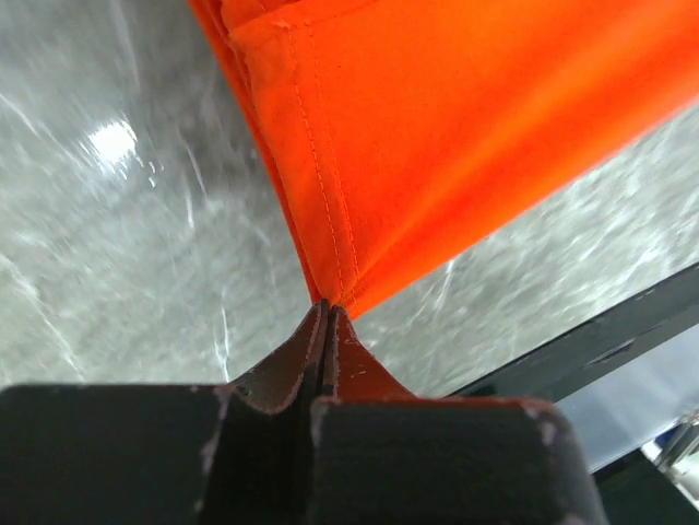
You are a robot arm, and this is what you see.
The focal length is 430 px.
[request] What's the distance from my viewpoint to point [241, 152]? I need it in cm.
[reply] 16.1 centimetres.
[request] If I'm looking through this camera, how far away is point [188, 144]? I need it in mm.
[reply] 152 millimetres.
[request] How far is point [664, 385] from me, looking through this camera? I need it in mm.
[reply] 569 millimetres.
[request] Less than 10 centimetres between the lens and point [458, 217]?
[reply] No.
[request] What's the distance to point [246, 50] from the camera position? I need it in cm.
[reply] 13.5 centimetres.
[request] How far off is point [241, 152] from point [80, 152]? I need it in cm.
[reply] 5.3 centimetres.
